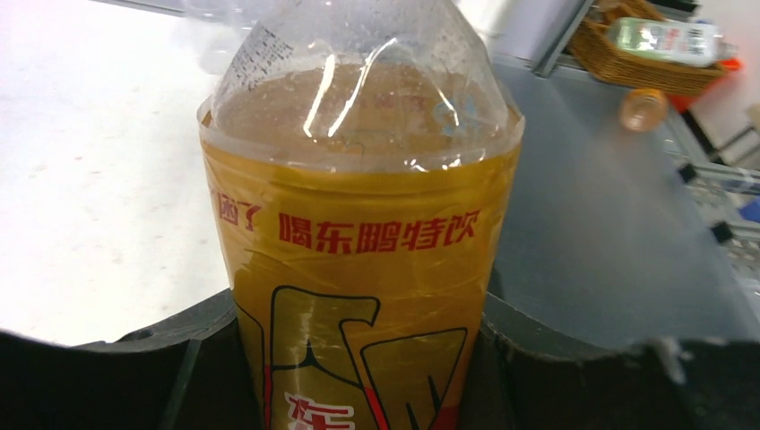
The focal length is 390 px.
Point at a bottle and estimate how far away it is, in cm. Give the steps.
Position in the image: (687, 44)
Edge pixels: (609, 37), (736, 48)
Apparent size = √((736 - 609)² + (48 - 37)²) = 127 px
Physical size ≈ 23.4 cm
Depth = focal length · physical size / apparent size = 390 · 23.4 / 127 = 71.9 cm
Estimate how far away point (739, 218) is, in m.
0.61
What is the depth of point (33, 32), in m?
0.54
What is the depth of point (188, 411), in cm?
6.7
